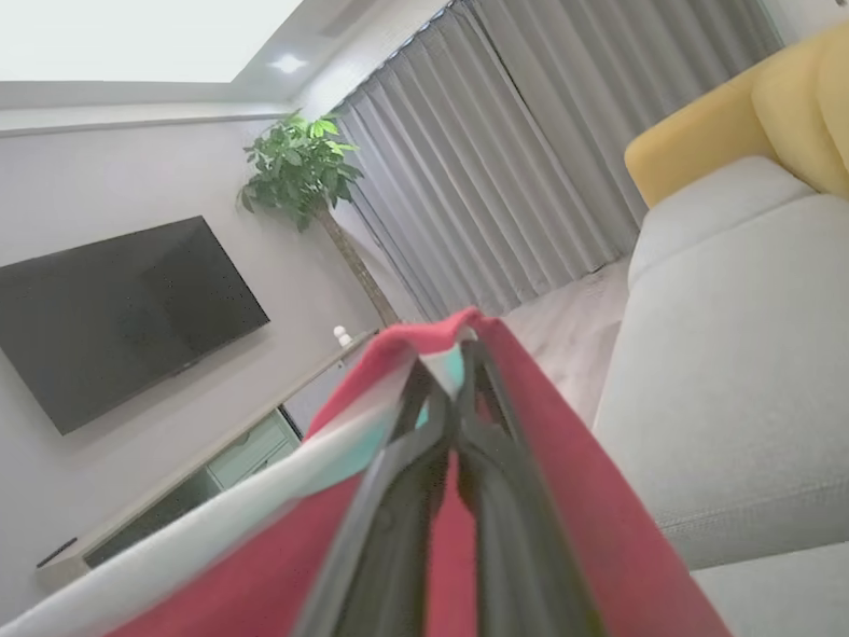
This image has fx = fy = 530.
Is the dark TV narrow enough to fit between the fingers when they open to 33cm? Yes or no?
No
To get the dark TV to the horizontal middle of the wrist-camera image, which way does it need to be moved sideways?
Right
